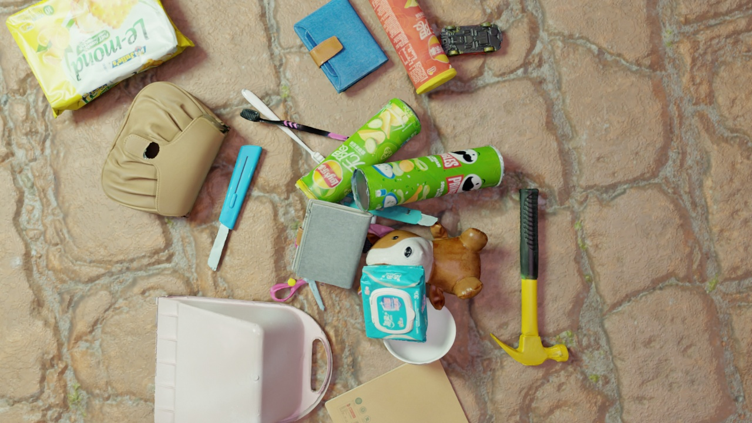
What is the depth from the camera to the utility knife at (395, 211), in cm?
86.9
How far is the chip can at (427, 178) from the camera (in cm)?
84.9
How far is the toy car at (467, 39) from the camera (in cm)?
89.6
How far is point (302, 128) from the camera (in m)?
0.871
